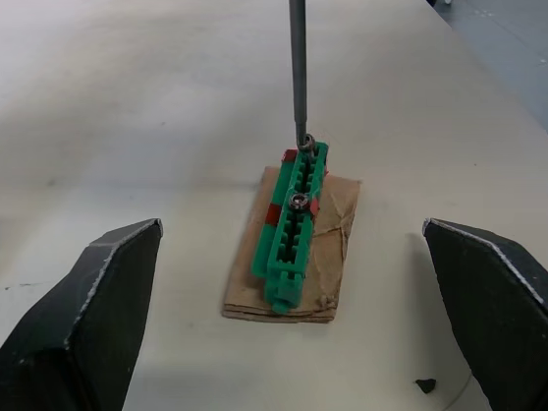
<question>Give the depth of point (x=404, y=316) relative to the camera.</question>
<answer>94 mm.</answer>
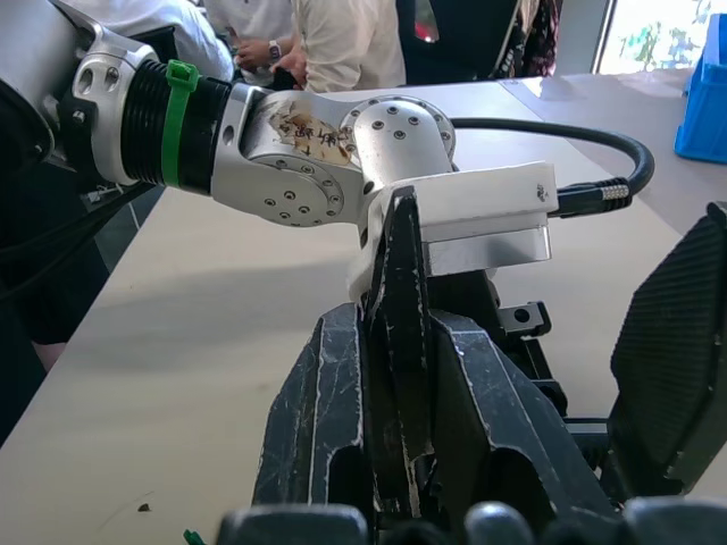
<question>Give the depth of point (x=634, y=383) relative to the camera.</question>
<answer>90 mm.</answer>
